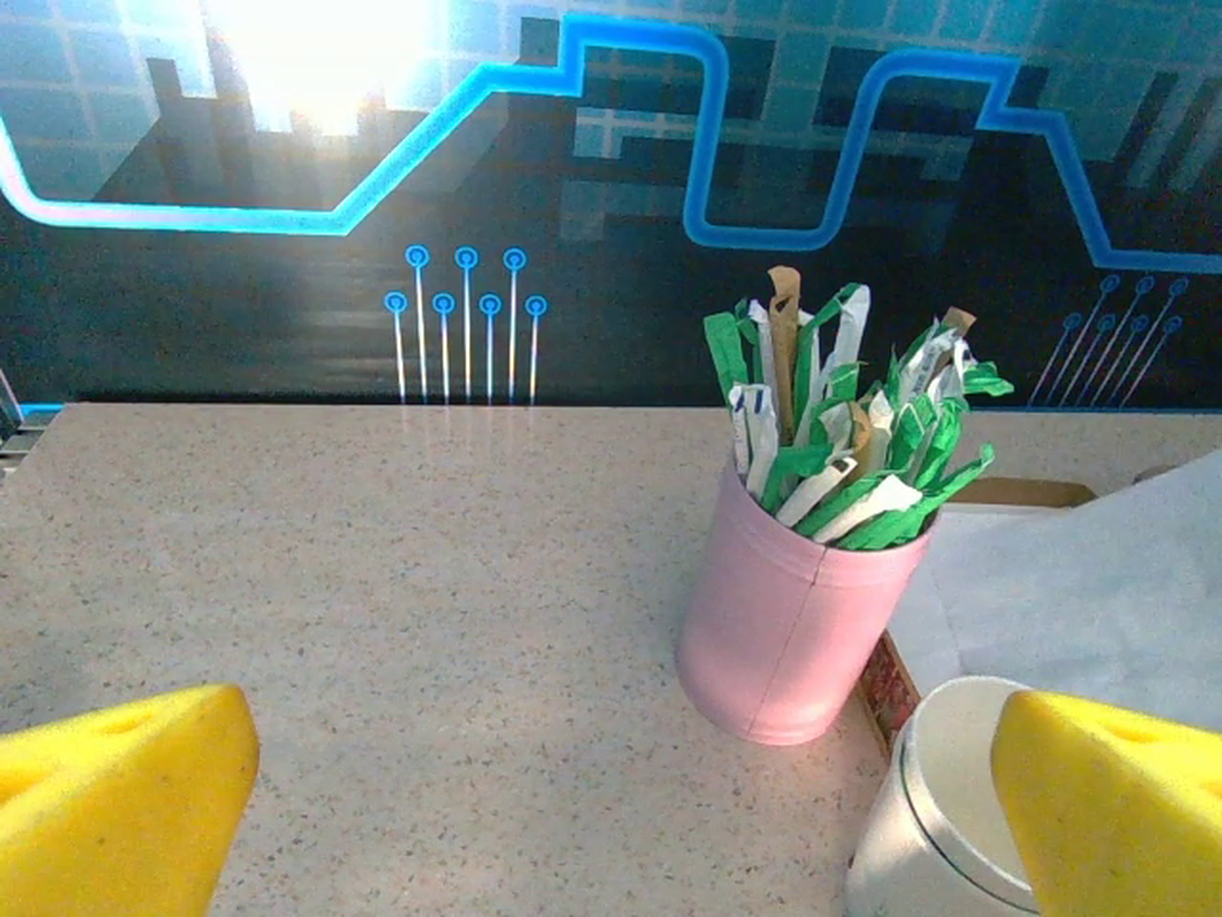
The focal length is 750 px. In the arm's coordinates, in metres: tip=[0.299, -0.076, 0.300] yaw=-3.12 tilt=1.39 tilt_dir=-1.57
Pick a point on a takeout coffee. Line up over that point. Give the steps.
Takeout coffee: pixel (930, 818)
Going straight down, the gripper lands: below the picture
Gap right in the picture ≈ 0.132 m
Gap up in the picture ≈ 0.079 m
Picture right, in the arm's axes = (cos(yaw), sin(yaw)) = (cos(-3.12), sin(-3.12)) = (-1.000, -0.022)
Picture up, in the arm's axes = (-sin(yaw), cos(yaw)) = (0.022, -1.000)
Move = gap right × picture right + gap up × picture up = 0.132 × (-1.000, -0.022) + 0.079 × (0.022, -1.000) = (-0.130, -0.082) m
Goal = tip + move = (0.299, -0.076) + (-0.130, -0.082) = (0.169, -0.158) m
Length of the move = √((-0.130)² + (-0.082)²) = 0.154 m
Lined up before moving (within 0.02 m)? 0.154 ≥ 0.02, so no
